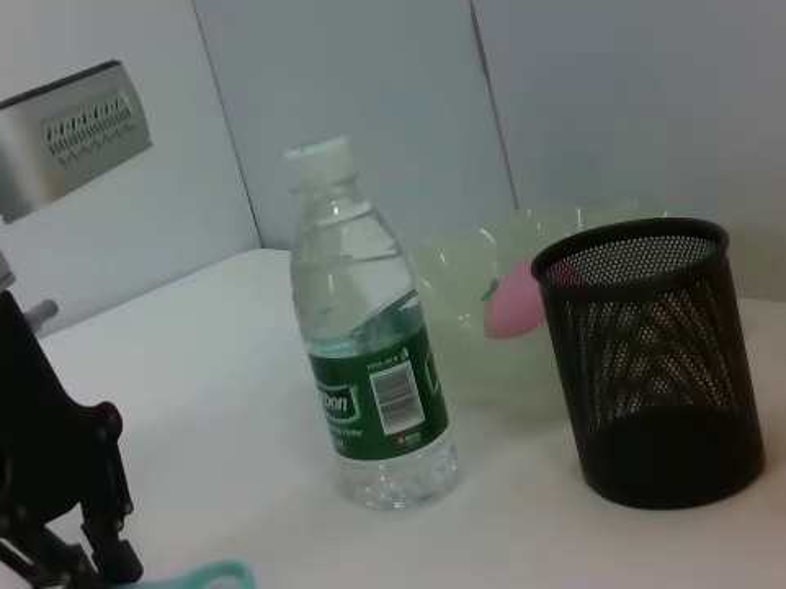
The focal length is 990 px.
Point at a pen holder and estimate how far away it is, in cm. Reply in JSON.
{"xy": [639, 298], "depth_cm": 39.9}
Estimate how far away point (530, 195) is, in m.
0.730
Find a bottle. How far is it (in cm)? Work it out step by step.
Location: (357, 303)
Opposite edges: (313, 145), (411, 506)
Size in pixels = √((411 − 313)² + (506 − 145)²) = 374 px
Real size ≈ 17.9 cm
Distance from the camera = focal length × real size / size in pixels = 990 × 17.9 / 374 = 47.4 cm
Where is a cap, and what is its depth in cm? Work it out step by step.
Location: (317, 164)
Opposite edges: (289, 171), (351, 155)
Size in pixels = √((351 − 289)² + (171 − 155)²) = 64 px
Real size ≈ 3.0 cm
Distance from the camera = focal length × real size / size in pixels = 990 × 3.0 / 64 = 46.4 cm
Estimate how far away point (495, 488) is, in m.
0.475
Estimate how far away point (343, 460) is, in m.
0.483
